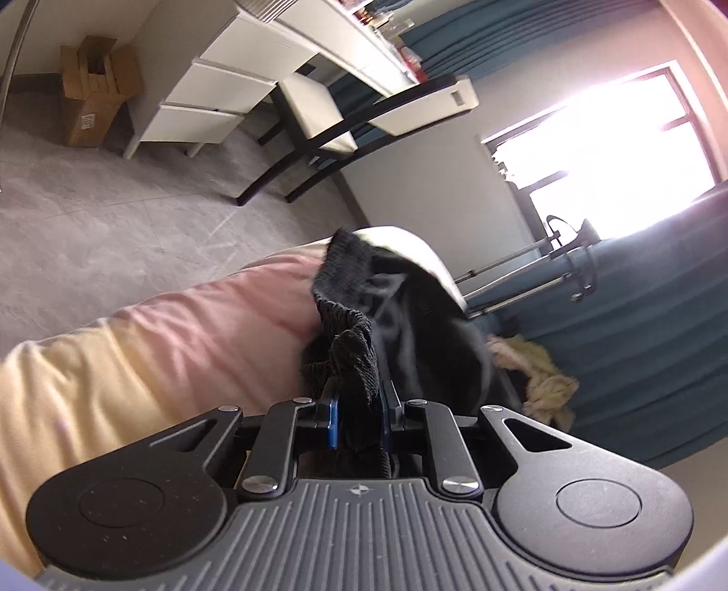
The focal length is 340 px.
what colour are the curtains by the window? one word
Blue
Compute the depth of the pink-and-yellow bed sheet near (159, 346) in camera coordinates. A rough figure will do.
20 centimeters
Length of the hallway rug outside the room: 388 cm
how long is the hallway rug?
The hallway rug is 388 cm long.
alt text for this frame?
A black gripper holds part of a dark garment over a bed in a room with a bright window.
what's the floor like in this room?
It's a grey floor that looks like smooth tile.
